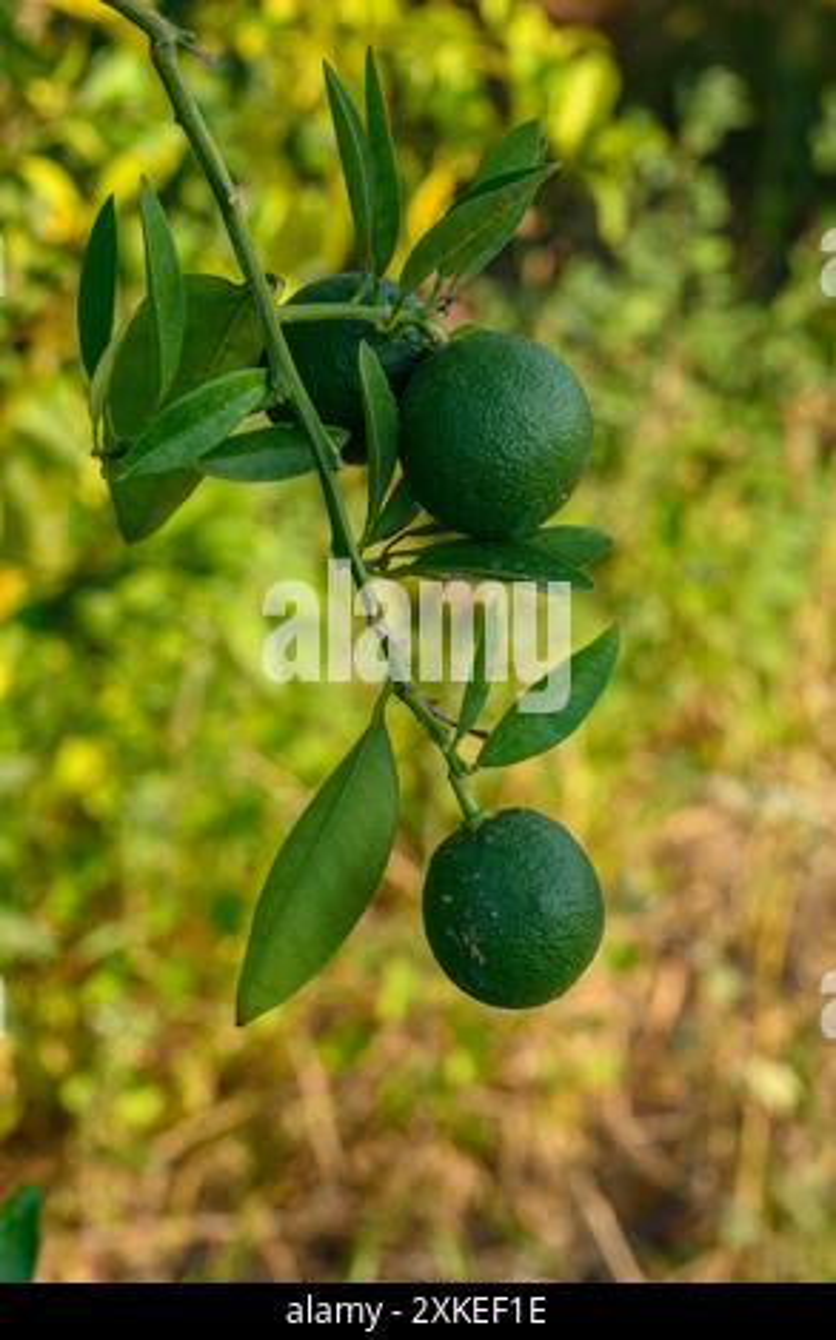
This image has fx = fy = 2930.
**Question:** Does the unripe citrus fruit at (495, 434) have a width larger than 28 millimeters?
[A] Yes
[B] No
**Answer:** A

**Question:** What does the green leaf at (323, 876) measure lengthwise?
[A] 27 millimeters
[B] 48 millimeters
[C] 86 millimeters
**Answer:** C

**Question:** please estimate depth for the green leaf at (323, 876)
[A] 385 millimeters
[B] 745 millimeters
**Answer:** B

